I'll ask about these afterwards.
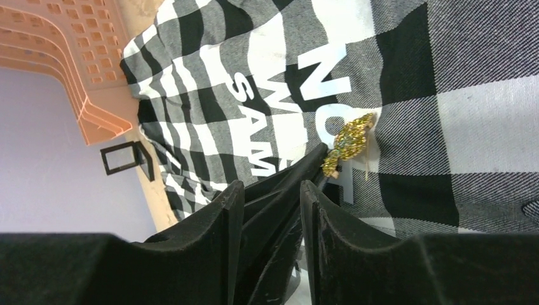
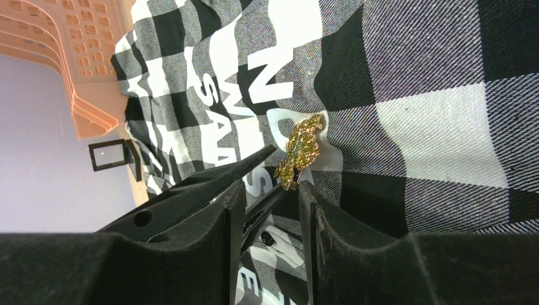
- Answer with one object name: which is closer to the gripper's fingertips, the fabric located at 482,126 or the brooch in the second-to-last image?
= brooch
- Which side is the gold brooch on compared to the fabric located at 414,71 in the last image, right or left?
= left
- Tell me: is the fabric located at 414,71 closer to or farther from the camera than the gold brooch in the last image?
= closer
